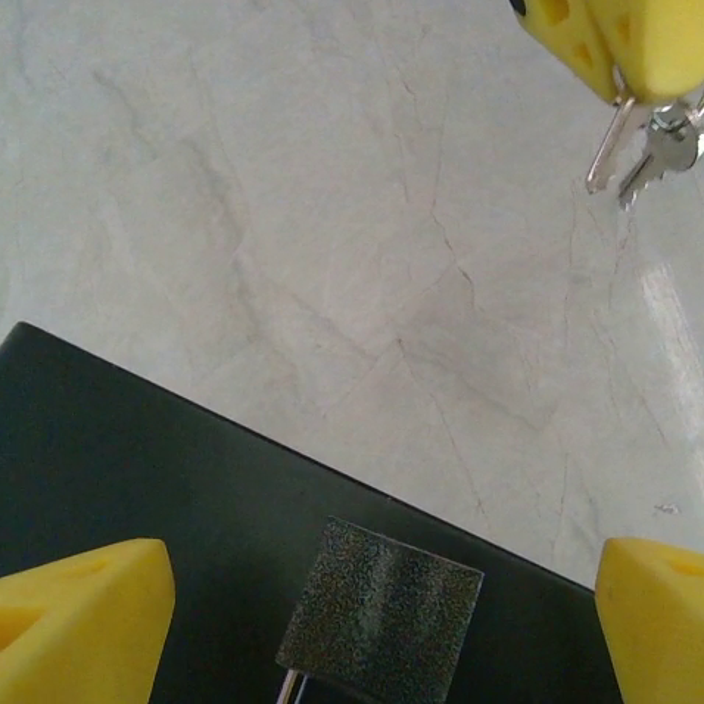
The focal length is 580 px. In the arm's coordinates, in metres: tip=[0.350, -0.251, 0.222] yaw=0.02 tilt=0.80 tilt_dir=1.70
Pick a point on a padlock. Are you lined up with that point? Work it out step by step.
Padlock: at (382, 616)
Going straight down, the gripper lands at: (392, 569)
Gap right in the picture ≈ -0.002 m
Gap up in the picture ≈ -0.008 m
Picture right, in the arm's axes = (cos(yaw), sin(yaw)) = (cos(0.02), sin(0.02)) = (1.000, 0.020)
Picture up, in the arm's axes = (-sin(yaw), cos(yaw)) = (-0.020, 1.000)
Move = gap right × picture right + gap up × picture up = -0.002 × (1.000, 0.020) + (-0.008) × (-0.020, 1.000) = (-0.002, -0.008) m
Goal = tip + move = (0.350, -0.251) + (-0.002, -0.008) = (0.348, -0.259) m
Distance to move = √((-0.002)² + (-0.008)²) = 0.008 m
Lined up (within 0.02 m)? 0.008 < 0.02, so yes
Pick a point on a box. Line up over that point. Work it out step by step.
Box: at (94, 469)
Going straight down, the gripper lands at: (392, 569)
Gap right in the picture ≈ -0.068 m
Gap up in the picture ≈ 0.021 m
Picture right, in the arm's axes = (cos(yaw), sin(yaw)) = (cos(0.02), sin(0.02)) = (1.000, 0.020)
Picture up, in the arm's axes = (-sin(yaw), cos(yaw)) = (-0.020, 1.000)
Move = gap right × picture right + gap up × picture up = -0.068 × (1.000, 0.020) + 0.021 × (-0.020, 1.000) = (-0.068, 0.020) m
Goal = tip + move = (0.350, -0.251) + (-0.068, 0.020) = (0.282, -0.231) m
Distance to move = √((-0.068)² + 0.020²) = 0.071 m
Already lined up (within 0.02 m)? 0.071 ≥ 0.02, so no
